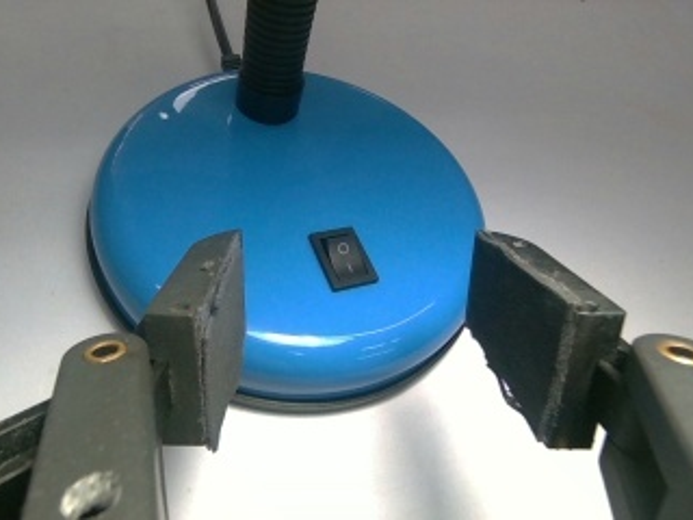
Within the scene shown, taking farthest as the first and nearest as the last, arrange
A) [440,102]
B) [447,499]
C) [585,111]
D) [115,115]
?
[585,111], [440,102], [115,115], [447,499]

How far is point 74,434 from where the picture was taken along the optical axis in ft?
0.17

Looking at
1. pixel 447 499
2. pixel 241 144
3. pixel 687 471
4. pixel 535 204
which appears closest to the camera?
pixel 687 471

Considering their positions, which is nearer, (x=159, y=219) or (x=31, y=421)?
(x=31, y=421)

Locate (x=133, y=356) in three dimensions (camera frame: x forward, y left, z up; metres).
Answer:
(0.064, 0.030, -0.014)

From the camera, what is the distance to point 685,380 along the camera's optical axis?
6.5cm

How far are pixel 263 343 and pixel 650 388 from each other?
0.292ft

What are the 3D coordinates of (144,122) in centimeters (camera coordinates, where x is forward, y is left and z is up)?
(15.9, 7.1, 4.8)

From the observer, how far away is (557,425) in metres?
0.08

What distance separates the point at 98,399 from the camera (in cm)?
5.6

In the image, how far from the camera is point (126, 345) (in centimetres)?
6.6

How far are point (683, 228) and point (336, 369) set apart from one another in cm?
20.1

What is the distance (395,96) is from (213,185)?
0.13 m

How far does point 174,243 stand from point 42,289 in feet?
0.16

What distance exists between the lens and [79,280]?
146 mm

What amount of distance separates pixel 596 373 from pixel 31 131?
204mm

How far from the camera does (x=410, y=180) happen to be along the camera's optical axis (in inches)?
6.87

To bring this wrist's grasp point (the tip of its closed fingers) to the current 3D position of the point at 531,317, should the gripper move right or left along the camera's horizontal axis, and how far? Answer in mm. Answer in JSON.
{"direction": "right", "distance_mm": 31}

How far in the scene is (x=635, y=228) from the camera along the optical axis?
0.752 ft

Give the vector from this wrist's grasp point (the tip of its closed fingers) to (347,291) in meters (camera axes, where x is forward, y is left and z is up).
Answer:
(0.029, 0.001, -0.007)

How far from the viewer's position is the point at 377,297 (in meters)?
0.14

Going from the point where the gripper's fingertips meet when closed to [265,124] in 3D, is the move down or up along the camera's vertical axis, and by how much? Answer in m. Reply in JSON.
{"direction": "up", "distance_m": 0.052}

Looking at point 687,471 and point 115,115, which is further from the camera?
point 115,115

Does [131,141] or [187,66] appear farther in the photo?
[187,66]

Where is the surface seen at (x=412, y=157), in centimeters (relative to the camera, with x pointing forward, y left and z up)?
(18.3, -2.5, 3.9)

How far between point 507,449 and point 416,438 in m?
0.03

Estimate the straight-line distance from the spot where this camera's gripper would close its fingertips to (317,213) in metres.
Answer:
0.05
